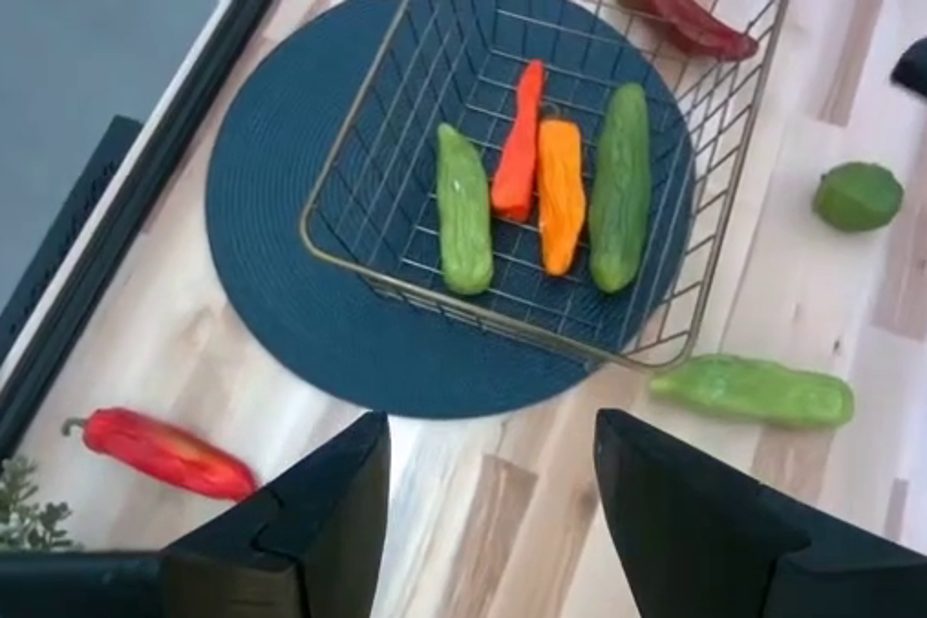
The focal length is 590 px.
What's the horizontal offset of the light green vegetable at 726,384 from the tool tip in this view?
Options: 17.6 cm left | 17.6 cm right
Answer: 17.6 cm right
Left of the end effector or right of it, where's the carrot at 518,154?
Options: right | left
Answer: right
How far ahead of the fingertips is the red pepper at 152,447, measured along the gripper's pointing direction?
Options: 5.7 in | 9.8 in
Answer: 9.8 in
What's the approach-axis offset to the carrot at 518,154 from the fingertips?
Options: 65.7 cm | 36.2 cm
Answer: 36.2 cm
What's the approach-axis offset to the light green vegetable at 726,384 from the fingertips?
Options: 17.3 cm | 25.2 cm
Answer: 25.2 cm
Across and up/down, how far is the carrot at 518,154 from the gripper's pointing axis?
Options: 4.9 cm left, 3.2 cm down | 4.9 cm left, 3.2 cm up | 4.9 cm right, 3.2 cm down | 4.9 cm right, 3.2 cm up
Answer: 4.9 cm right, 3.2 cm up
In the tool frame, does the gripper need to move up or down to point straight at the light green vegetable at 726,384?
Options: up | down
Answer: down
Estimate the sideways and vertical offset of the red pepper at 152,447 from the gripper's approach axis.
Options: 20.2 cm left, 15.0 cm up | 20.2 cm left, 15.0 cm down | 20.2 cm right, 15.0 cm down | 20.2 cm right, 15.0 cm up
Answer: 20.2 cm left, 15.0 cm down
